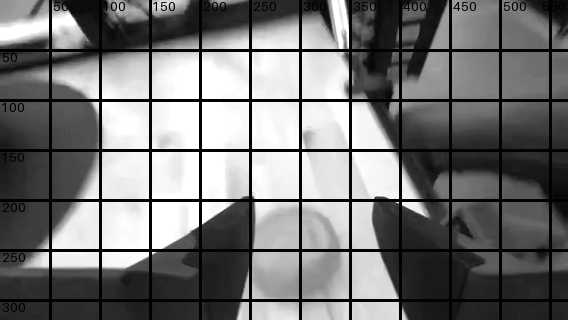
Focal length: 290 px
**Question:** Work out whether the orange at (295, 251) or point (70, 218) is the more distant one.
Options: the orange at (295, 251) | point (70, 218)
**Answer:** point (70, 218)

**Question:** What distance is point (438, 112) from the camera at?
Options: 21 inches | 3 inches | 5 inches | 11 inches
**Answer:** 21 inches

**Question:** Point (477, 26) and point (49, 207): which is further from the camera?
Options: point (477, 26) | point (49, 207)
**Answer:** point (477, 26)

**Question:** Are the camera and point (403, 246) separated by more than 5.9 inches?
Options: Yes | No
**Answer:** No

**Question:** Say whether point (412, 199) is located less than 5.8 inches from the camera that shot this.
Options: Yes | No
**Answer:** No

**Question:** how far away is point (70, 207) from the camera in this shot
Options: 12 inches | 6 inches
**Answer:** 12 inches

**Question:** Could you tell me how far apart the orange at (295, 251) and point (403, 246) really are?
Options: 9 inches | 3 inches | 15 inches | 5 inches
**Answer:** 5 inches

